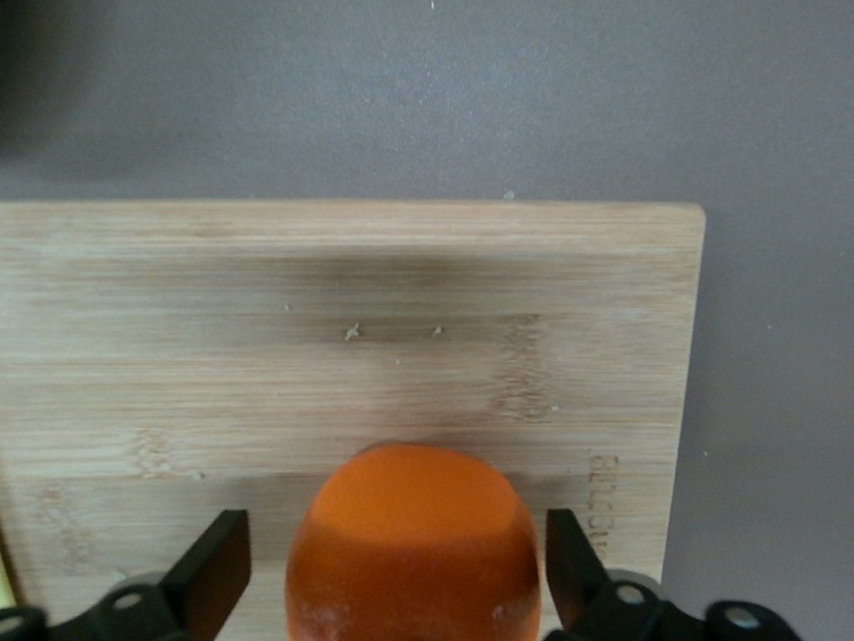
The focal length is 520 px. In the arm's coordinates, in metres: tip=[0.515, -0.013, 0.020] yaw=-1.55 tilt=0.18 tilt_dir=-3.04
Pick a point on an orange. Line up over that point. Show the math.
Orange: at (415, 548)
Going straight down, the gripper lands at: (398, 521)
Offset right in the picture ≈ 0.006 m
Offset up in the picture ≈ 0.017 m (as if seen from straight overhead; perspective puts the point's pixel below the landing spot)
Picture right, in the arm's axes = (cos(yaw), sin(yaw)) = (cos(-1.55), sin(-1.55)) = (0.021, -1.000)
Picture up, in the arm's axes = (-sin(yaw), cos(yaw)) = (1.000, 0.021)
Move = offset right · picture right + offset up · picture up = 0.006 · (0.021, -1.000) + 0.017 · (1.000, 0.021) = (0.017, -0.006) m
New position = tip + move = (0.515, -0.013) + (0.017, -0.006) = (0.532, -0.019) m
Length of the move = √(0.017² + (-0.006)²) = 0.018 m
Lined up already (within 0.02 m)? 0.018 < 0.02, so yes
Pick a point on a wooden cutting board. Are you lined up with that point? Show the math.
Wooden cutting board: at (347, 309)
Going straight down, the gripper lands at: (398, 521)
Offset right in the picture ≈ -0.014 m
Offset up in the picture ≈ 0.066 m
Picture right, in the arm's axes = (cos(yaw), sin(yaw)) = (cos(-1.55), sin(-1.55)) = (0.021, -1.000)
Picture up, in the arm's axes = (-sin(yaw), cos(yaw)) = (1.000, 0.021)
Move = offset right · picture right + offset up · picture up = -0.014 · (0.021, -1.000) + 0.066 · (1.000, 0.021) = (0.066, 0.015) m
New position = tip + move = (0.515, -0.013) + (0.066, 0.015) = (0.581, 0.002) m
Length of the move = √(0.066² + 0.015²) = 0.068 m
Lined up (within 0.02 m)? 0.068 ≥ 0.02, so no
